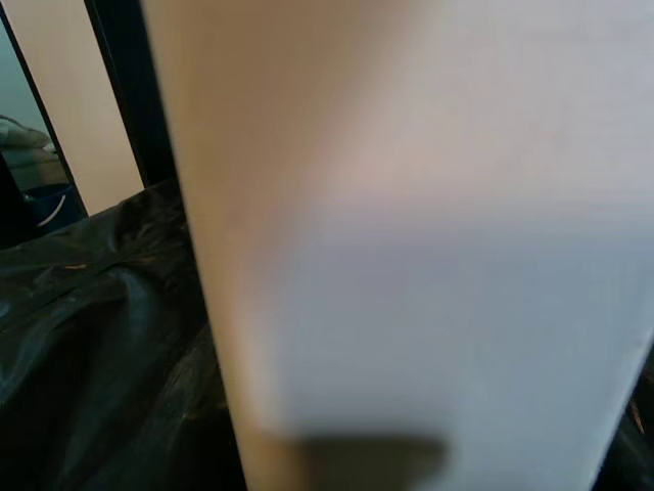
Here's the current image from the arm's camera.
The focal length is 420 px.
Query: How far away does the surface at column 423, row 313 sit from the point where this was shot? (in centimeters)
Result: About 4.9 cm
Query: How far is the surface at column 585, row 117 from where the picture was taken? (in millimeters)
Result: About 43 mm
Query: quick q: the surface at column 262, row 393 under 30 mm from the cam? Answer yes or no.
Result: No
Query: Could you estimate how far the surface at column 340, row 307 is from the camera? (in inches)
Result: About 1.9 in
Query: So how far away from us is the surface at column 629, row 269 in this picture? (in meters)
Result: About 0.043 m
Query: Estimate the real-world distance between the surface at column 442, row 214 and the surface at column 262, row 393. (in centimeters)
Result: About 3.9 cm
